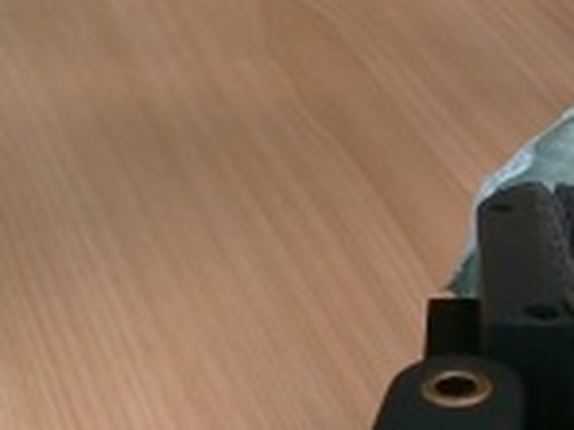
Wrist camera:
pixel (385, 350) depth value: 19 centimetres
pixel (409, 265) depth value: 20 centimetres
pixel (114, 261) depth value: 21 centimetres
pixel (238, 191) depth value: 22 centimetres
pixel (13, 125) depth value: 24 centimetres
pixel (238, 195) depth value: 22 centimetres
